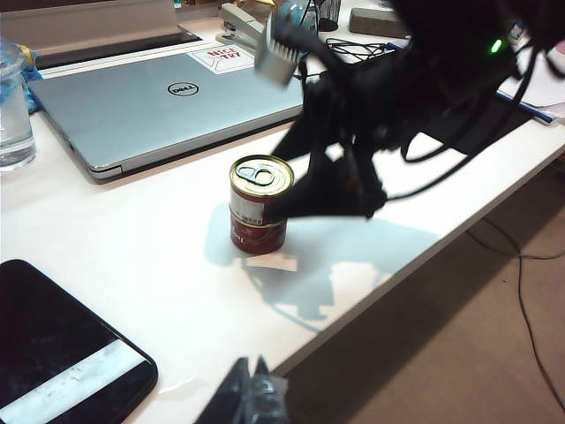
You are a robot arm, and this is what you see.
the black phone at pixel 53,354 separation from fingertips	23.6 centimetres
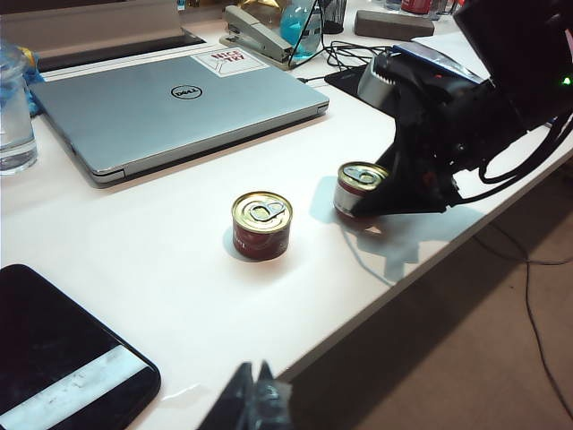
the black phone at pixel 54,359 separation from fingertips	23.6 centimetres
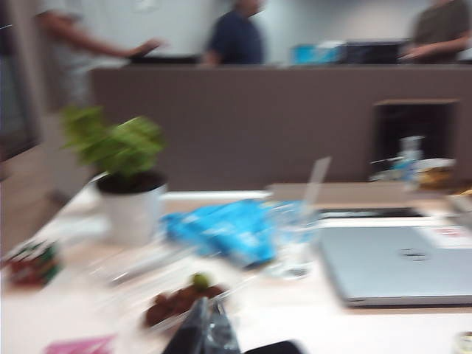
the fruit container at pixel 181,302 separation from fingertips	40.7 centimetres
